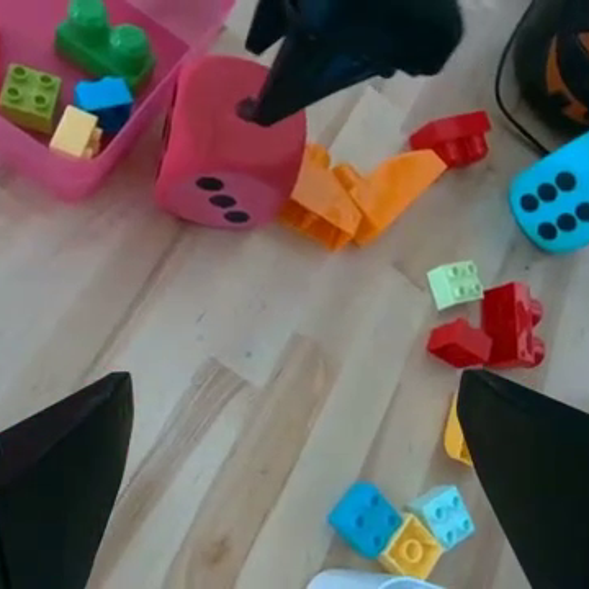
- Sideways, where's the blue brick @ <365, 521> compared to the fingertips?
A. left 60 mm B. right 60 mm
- B.
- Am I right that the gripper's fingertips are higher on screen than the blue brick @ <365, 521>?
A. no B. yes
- B.
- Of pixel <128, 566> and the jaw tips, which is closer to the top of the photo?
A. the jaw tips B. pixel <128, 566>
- A.
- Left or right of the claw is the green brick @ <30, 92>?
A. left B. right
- A.
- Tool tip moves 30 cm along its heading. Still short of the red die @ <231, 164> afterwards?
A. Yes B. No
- B.
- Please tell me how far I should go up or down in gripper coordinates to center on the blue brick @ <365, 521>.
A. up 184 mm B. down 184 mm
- B.
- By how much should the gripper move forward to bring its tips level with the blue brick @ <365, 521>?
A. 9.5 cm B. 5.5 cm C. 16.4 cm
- C.
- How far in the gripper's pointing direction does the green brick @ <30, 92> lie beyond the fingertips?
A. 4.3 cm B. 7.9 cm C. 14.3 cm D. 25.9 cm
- D.
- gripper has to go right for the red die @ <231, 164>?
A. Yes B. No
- B.
